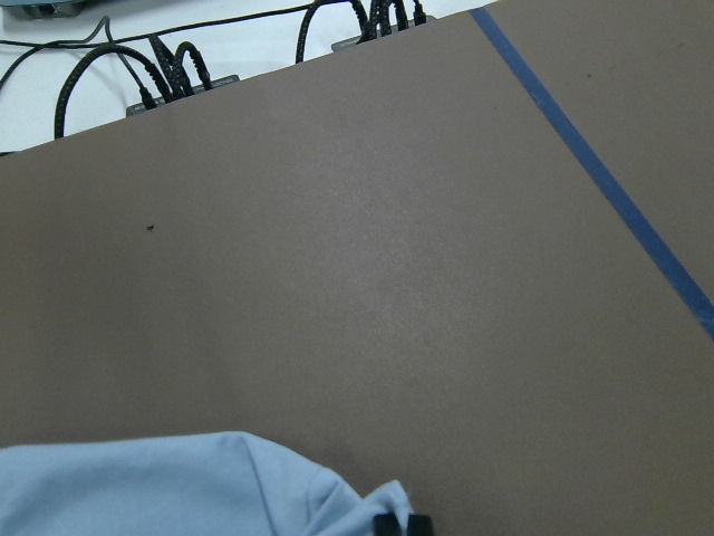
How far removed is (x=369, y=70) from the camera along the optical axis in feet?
0.982

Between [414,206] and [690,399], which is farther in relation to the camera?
[414,206]

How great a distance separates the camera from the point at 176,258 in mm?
245

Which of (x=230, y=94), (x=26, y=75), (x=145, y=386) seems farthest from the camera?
(x=26, y=75)

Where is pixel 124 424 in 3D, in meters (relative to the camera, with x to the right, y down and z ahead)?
(-0.095, 0.064, 0.208)

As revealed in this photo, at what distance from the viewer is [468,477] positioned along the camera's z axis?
0.193 metres

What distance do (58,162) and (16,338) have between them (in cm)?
10.0

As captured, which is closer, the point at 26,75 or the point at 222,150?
the point at 222,150

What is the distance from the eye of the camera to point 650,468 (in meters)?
0.192

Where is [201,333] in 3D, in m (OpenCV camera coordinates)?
(-0.069, 0.029, 0.226)

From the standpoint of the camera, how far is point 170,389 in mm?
215

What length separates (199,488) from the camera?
19.4 centimetres

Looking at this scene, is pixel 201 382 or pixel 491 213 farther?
pixel 491 213

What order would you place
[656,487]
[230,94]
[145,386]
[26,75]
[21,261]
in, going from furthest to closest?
[26,75]
[230,94]
[21,261]
[145,386]
[656,487]

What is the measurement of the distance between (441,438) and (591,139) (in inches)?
6.85

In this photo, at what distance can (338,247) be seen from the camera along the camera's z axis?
24.4 cm

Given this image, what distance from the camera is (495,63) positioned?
0.977ft

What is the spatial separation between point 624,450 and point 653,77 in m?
0.208

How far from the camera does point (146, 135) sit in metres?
0.282

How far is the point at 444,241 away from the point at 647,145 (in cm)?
12.1

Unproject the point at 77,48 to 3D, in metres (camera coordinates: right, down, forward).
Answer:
(-0.259, -0.201, 0.474)

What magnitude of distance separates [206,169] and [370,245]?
0.098 meters

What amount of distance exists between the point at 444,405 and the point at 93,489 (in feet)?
0.456
